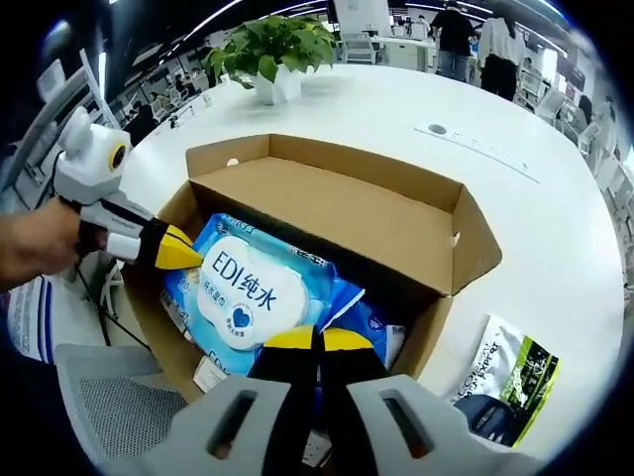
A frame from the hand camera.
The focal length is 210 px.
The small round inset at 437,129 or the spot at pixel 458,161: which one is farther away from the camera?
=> small round inset at 437,129
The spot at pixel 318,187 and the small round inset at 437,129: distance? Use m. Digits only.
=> 0.319
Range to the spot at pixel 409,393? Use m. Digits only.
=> 0.047
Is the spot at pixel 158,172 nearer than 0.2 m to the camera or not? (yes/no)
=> no
